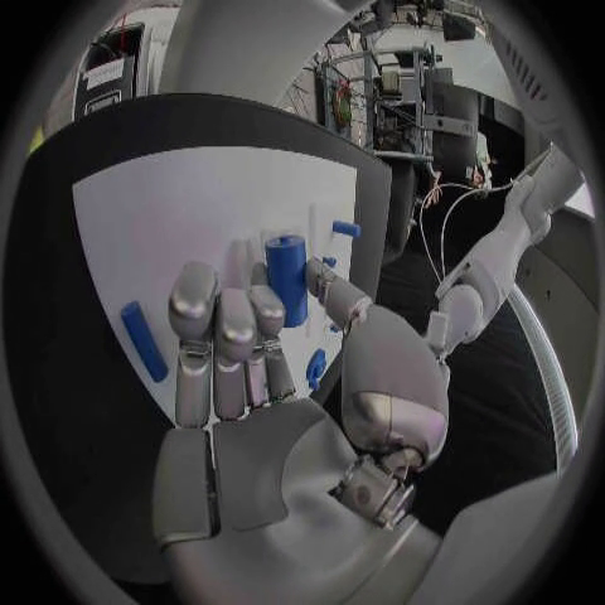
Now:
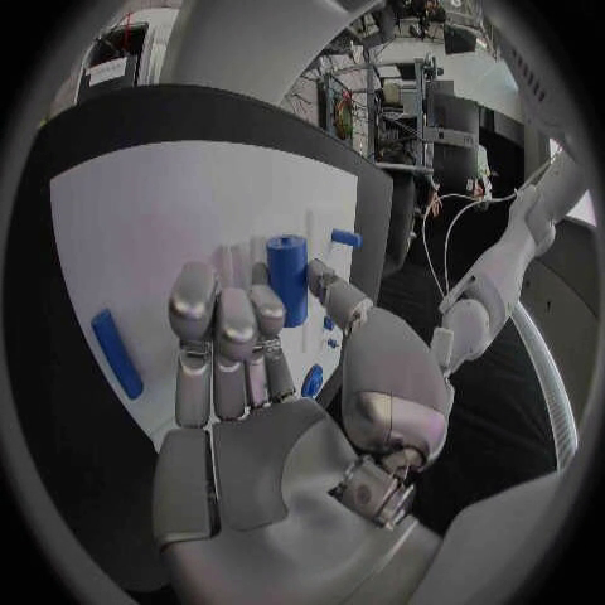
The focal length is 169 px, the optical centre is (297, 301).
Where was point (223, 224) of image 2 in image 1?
[231, 223]
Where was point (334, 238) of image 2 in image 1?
[335, 229]
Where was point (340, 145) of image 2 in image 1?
[339, 140]
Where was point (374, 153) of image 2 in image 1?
[373, 141]
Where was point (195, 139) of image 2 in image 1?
[203, 144]
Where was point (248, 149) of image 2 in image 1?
[252, 150]
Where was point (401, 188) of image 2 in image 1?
[400, 176]
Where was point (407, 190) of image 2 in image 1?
[407, 178]
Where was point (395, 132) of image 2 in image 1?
[393, 120]
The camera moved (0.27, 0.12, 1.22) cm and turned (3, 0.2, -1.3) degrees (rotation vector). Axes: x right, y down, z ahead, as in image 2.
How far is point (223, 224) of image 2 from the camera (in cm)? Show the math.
Match in image 1: (231, 223)
Lens distortion: too large to triangulate
Depth ~ 11.7 cm
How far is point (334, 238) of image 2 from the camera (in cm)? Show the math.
Match in image 1: (335, 229)
Lens distortion: too large to triangulate
Depth ~ 23.6 cm
